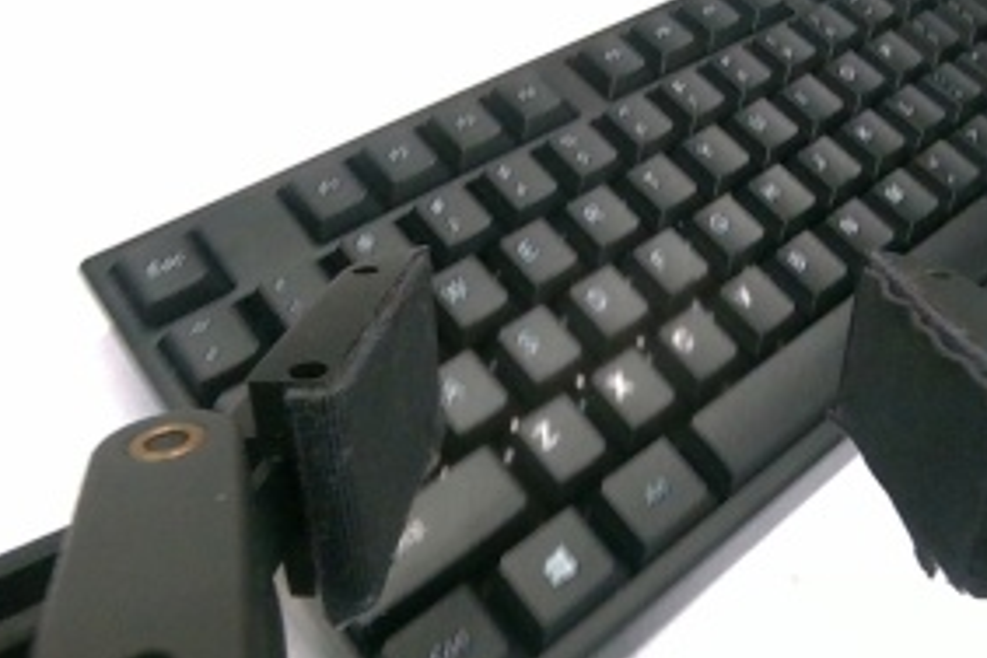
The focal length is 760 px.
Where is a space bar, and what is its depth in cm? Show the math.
Location: (768, 407)
Edges: (760, 369), (807, 430)
Span in the image = sqrt((807 - 760)**2 + (430 - 369)**2) = 77 px
Real span ~ 1.6 cm
Depth = focal length * real span / span in the image = 760 * 1.6 / 77 = 15.8 cm
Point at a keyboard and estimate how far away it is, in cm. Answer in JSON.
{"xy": [929, 106], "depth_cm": 21.0}
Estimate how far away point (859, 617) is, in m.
0.158
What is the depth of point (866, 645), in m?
0.155
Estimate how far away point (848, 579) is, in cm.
16.2
